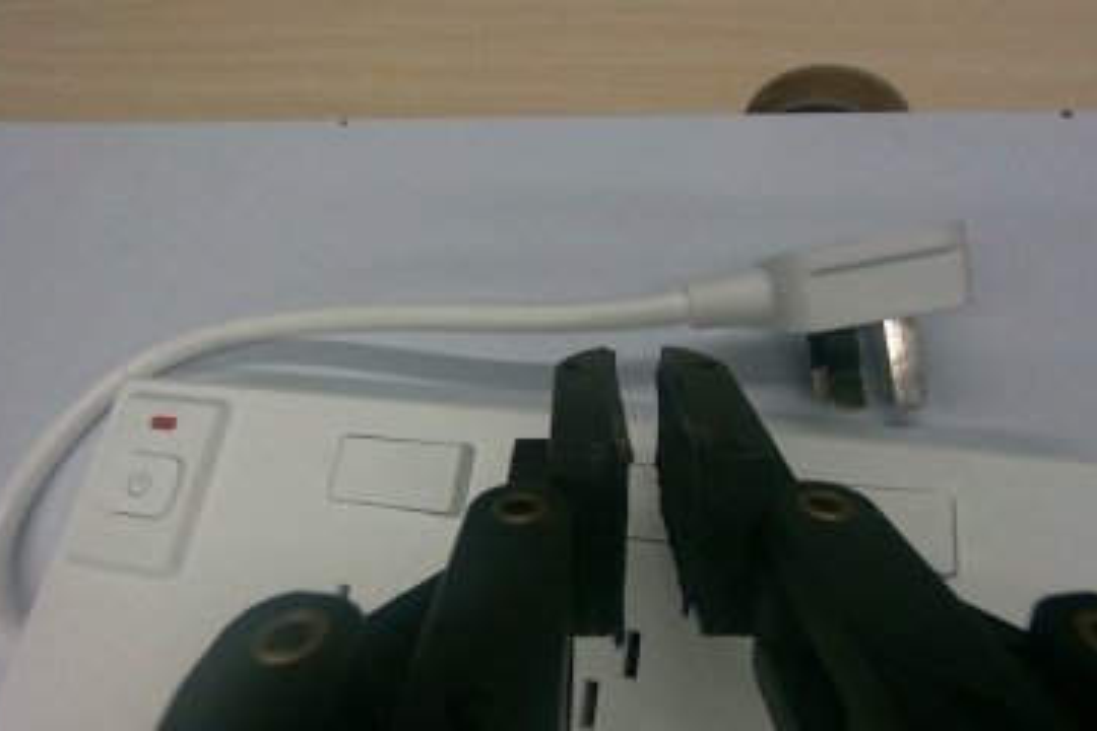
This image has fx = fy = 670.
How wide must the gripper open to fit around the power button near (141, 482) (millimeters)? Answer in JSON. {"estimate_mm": 13}
